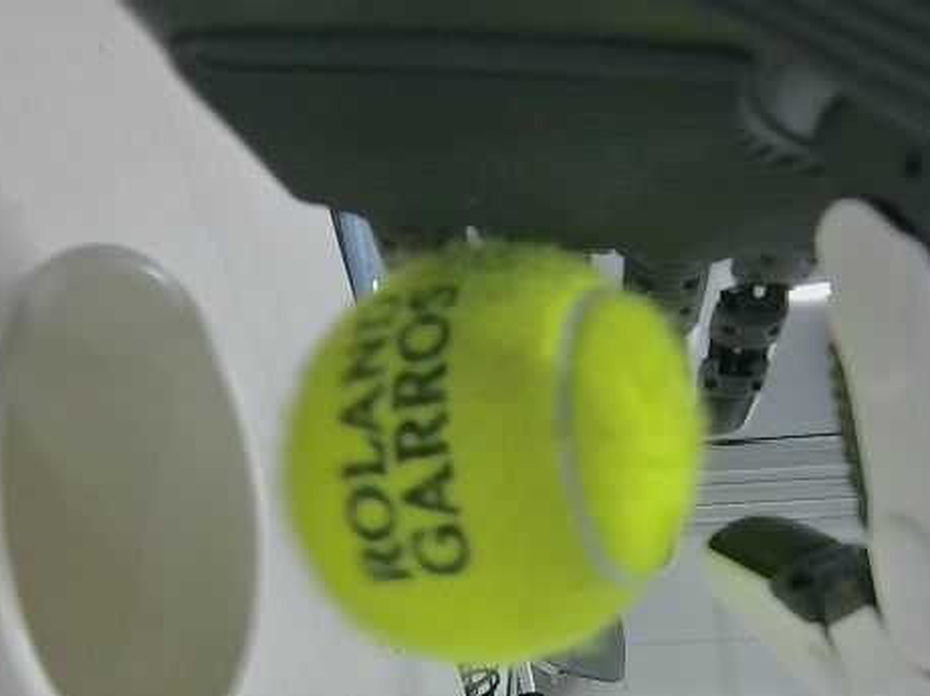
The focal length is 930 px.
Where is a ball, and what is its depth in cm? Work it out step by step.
Location: (499, 422)
Endpoints: (496, 245), (496, 660)
Size in pixels = 660 - 245 = 415 px
Real size: about 5.0 cm
Depth = focal length * real size / size in pixels = 930 * 5.0 / 415 = 11.2 cm
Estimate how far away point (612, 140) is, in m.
0.085
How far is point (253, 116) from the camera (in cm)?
8.6
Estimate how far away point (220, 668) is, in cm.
19.8
